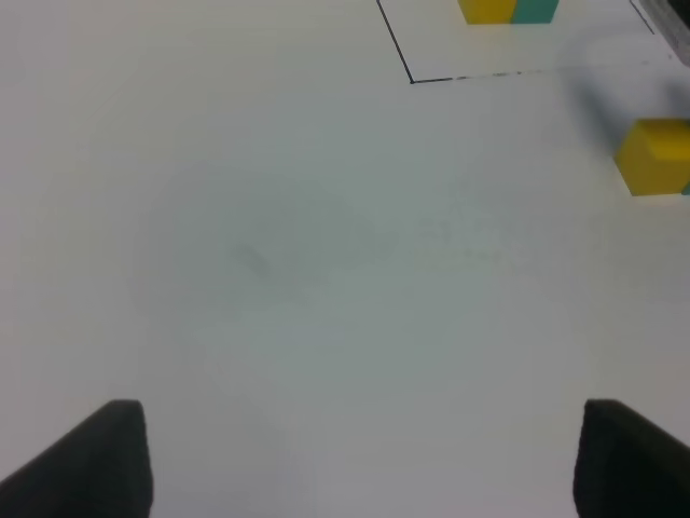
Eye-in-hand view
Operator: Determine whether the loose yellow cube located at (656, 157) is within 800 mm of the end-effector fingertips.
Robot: yep
